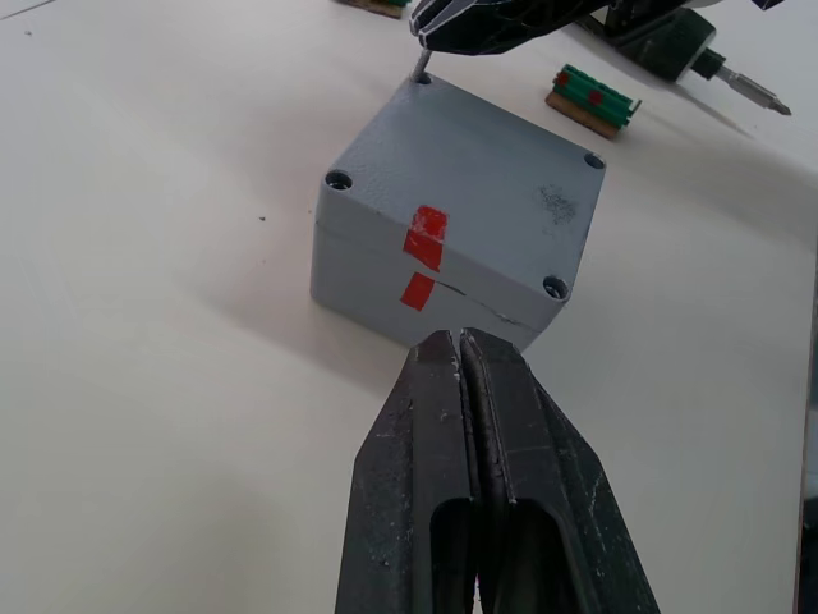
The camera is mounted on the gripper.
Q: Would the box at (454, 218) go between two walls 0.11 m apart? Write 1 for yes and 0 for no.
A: 1
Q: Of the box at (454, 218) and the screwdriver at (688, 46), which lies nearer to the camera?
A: The box is the nearer one.
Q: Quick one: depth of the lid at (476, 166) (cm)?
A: Depth: 16.1 cm.
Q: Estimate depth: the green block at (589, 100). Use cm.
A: It's about 28.4 cm away.
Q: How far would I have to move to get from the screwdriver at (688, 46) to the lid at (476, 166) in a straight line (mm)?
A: Close to 249 mm.
